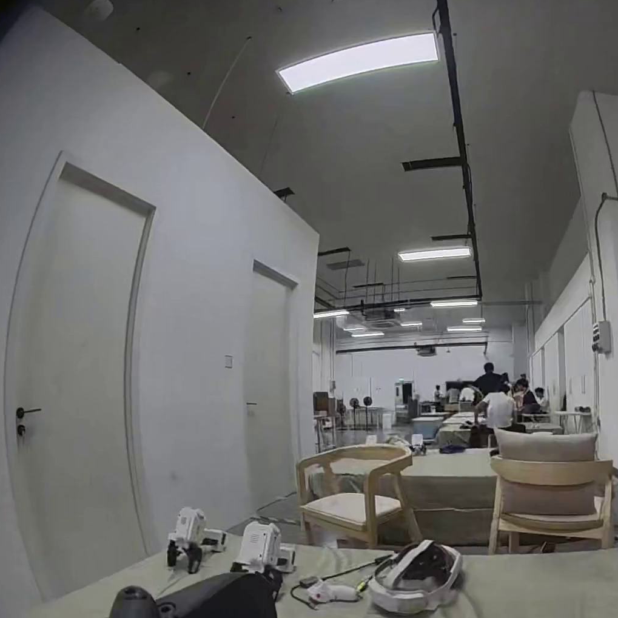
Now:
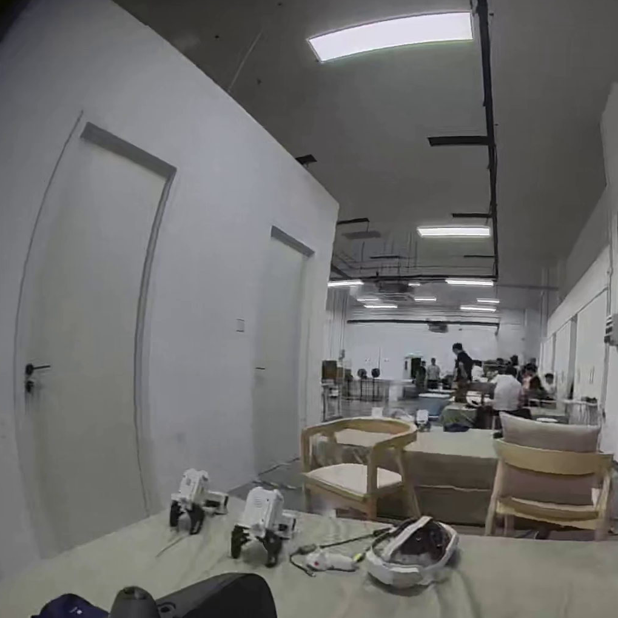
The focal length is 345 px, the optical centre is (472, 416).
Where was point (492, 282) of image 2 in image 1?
[477, 302]
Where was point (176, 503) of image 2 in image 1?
[173, 542]
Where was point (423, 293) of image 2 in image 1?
[409, 318]
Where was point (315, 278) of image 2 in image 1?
[300, 310]
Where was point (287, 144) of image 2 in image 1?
[264, 177]
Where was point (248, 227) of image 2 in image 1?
[230, 263]
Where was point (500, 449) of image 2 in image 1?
[498, 465]
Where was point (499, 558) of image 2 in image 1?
[506, 576]
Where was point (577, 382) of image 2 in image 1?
[569, 393]
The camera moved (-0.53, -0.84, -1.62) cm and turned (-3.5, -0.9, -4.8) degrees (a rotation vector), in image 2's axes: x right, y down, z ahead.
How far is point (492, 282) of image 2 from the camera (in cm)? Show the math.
In image 1: (477, 302)
Lens distortion: small
Corrected for the turn = (477, 302) rotated by (3.5, 0.9, 4.8) degrees = (493, 279)
Disparity in y = 279 − 282 = -3 px, too small to triangulate
Depth ≈ 744.9 cm
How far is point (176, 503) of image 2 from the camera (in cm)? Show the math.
In image 1: (173, 542)
Lens distortion: too large to triangulate
Depth ≈ 84.8 cm
